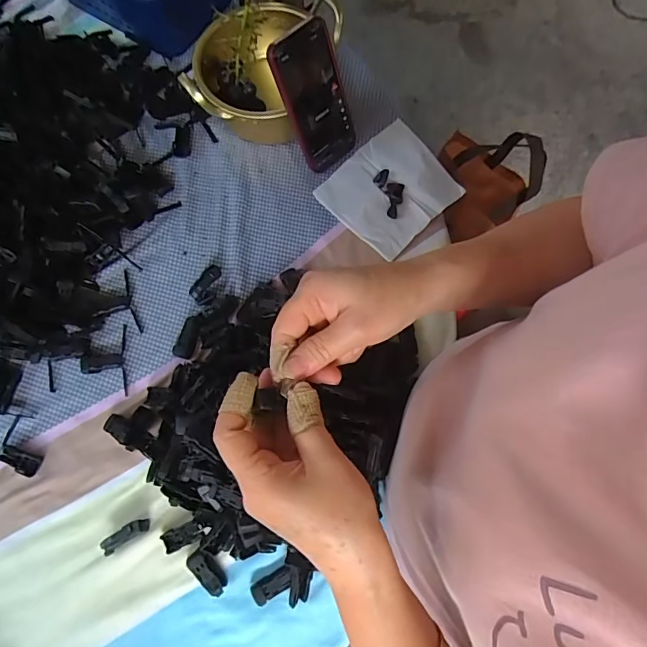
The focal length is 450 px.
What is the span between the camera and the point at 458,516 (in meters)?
0.234

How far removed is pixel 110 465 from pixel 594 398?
47.8 cm

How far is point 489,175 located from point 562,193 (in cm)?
78.1

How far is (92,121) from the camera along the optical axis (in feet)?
1.894

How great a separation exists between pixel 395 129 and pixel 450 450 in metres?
0.482

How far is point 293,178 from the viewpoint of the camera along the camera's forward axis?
0.592 m

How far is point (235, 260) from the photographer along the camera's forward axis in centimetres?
55.9

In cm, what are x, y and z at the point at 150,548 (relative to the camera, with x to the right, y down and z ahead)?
(-18.0, 23.4, 46.3)

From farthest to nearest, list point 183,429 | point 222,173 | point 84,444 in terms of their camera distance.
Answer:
point 222,173 → point 84,444 → point 183,429

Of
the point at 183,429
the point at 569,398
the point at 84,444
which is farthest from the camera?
the point at 84,444

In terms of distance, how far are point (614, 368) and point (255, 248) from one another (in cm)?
44.7

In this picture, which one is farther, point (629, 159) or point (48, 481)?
point (48, 481)

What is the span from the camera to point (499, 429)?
227 millimetres

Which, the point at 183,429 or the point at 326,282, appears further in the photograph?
the point at 183,429

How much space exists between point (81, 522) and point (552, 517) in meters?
0.476

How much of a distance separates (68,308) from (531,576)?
52.8 centimetres

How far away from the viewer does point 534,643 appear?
6.79 inches

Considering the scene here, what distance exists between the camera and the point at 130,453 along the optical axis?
1.618 feet

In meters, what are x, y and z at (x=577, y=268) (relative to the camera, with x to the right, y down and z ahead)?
(0.189, -0.041, 0.332)

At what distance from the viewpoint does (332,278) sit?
276 mm

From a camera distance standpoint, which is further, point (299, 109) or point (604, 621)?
point (299, 109)

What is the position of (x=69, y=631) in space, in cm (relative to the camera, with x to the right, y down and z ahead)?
(-25.7, 31.1, 45.1)

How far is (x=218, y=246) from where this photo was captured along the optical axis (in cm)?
56.5
